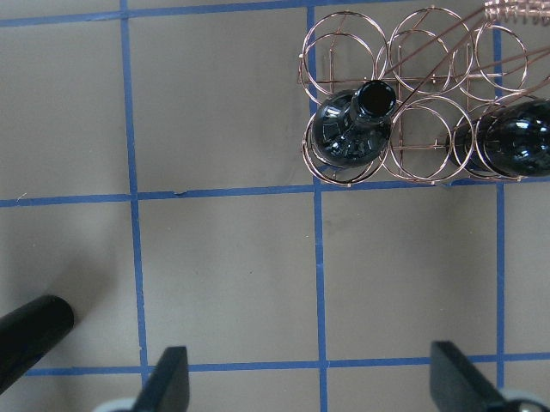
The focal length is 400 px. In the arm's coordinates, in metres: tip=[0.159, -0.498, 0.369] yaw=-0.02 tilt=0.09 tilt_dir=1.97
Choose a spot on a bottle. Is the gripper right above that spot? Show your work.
Bottle: at (352, 120)
Where the gripper would land: (297, 247)
Offset right in the image ≈ 0.041 m
Offset up in the image ≈ 0.121 m
Image right, in the arm's axes = (cos(yaw), sin(yaw)) = (cos(-0.02), sin(-0.02)) = (1.000, -0.020)
Image up, in the arm's axes = (-sin(yaw), cos(yaw)) = (0.020, 1.000)
Move = offset right · image right + offset up · image up = 0.041 · (1.000, -0.020) + 0.121 · (0.020, 1.000) = (0.043, 0.120) m
Goal = tip + move = (0.159, -0.498) + (0.043, 0.120) = (0.202, -0.378) m
Distance to move = √(0.043² + 0.120²) = 0.127 m
Lined up (within 0.02 m)? 0.127 ≥ 0.02, so no
